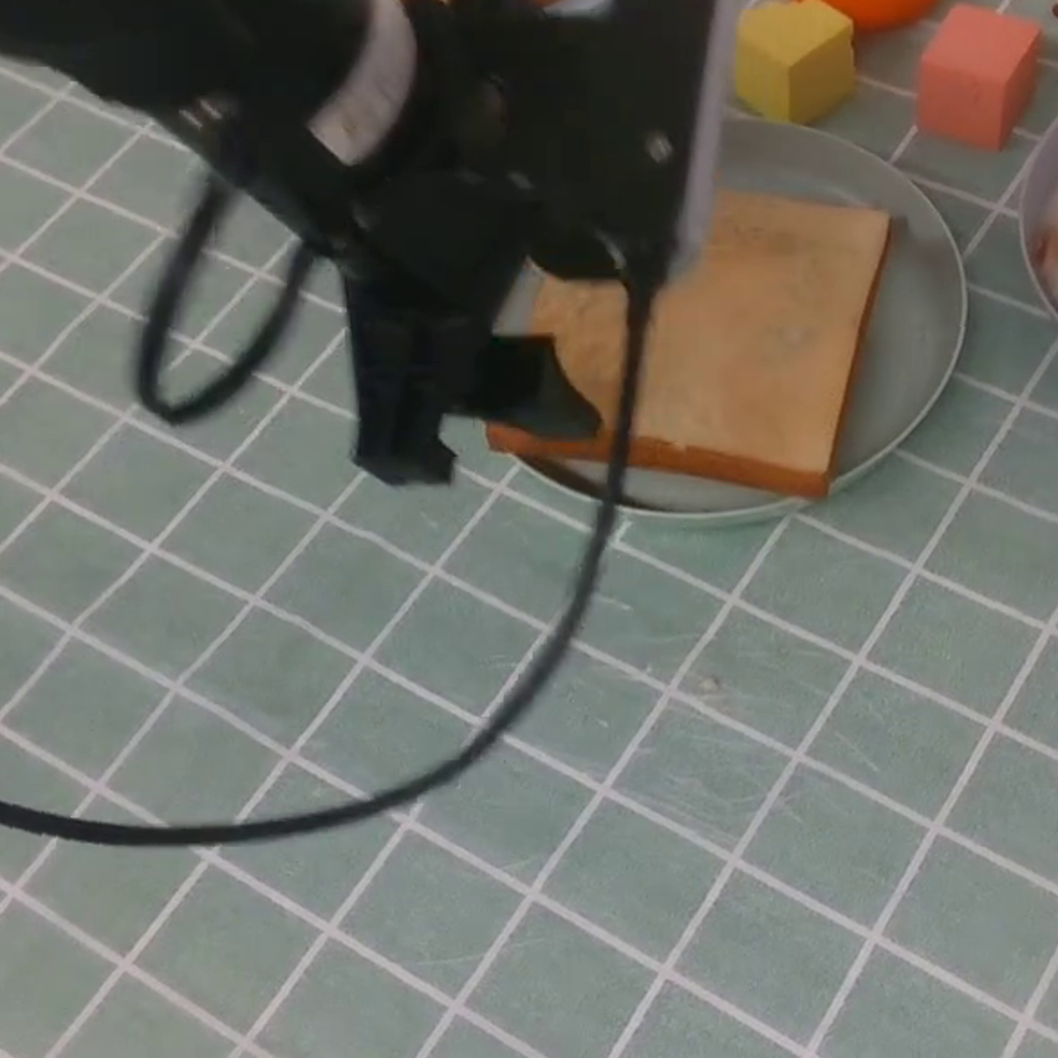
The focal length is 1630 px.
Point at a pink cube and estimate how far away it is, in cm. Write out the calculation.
Pixel: (979, 73)
Edge pixels: (956, 141), (996, 12)
Apparent size = √((996 − 956)² + (141 − 12)²) = 135 px
Physical size ≈ 5.0 cm
Distance from the camera = focal length × physical size / apparent size = 1630 × 5.0 / 135 = 60.4 cm
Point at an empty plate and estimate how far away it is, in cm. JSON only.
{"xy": [919, 329], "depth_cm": 59.4}
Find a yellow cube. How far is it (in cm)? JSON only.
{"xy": [793, 56], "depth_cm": 62.8}
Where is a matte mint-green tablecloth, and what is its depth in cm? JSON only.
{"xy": [936, 797], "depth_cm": 50.3}
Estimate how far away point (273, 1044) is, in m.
0.480
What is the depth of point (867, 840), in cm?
49.7
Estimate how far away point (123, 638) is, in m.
0.560
